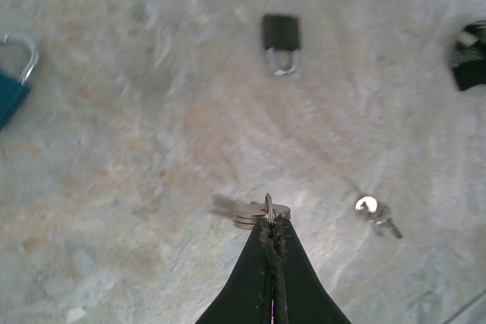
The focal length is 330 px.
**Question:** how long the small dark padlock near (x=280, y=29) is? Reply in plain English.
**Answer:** The object referred to as the small dark padlock near (x=280, y=29) is roughly 50 mm long.

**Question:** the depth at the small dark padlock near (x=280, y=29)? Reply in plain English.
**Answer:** The z-distance from the camera to the small dark padlock near (x=280, y=29) is 271 mm.

